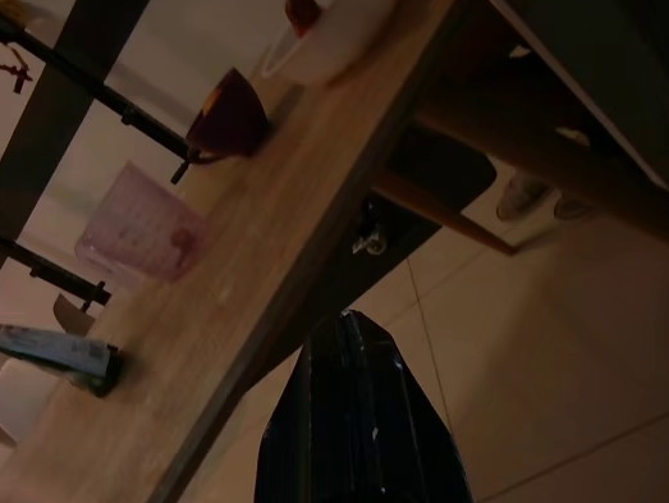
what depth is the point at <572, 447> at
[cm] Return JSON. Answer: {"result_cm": 83.3}
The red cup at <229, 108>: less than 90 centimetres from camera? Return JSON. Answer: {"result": true}
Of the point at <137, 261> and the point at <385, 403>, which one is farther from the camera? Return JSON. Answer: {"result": "point at <137, 261>"}
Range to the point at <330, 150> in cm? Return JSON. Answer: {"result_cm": 35.9}
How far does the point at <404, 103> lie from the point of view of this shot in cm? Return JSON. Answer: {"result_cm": 32.3}
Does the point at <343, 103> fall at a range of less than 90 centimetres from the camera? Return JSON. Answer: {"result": true}
